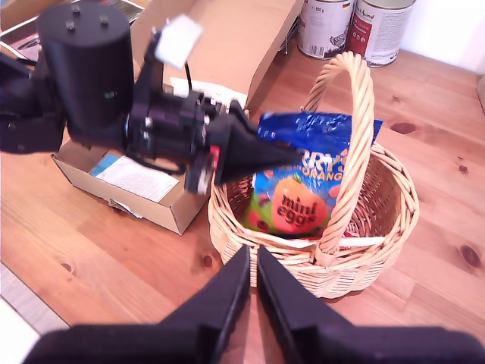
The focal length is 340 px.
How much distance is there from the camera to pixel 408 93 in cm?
62.5

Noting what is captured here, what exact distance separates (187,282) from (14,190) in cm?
31.0

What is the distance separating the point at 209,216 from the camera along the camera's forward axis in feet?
1.177

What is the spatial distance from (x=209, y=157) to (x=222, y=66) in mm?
305

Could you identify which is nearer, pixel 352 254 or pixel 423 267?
pixel 352 254

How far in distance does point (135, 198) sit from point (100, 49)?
23.8cm

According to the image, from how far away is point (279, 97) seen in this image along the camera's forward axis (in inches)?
24.75

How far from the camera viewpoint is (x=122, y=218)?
0.481 meters

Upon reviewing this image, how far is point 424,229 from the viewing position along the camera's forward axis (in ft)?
1.512

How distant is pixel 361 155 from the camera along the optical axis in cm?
21.7

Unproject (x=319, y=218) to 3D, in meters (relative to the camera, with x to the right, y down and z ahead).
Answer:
(0.070, 0.034, 0.332)

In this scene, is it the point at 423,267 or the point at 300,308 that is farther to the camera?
the point at 423,267

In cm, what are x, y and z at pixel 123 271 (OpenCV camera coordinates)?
(-15.7, 11.1, 43.4)

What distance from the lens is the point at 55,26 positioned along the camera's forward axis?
22.9 cm

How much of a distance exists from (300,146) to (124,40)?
16.1 cm

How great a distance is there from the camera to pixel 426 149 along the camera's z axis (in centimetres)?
54.4

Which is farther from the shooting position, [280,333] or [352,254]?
[352,254]
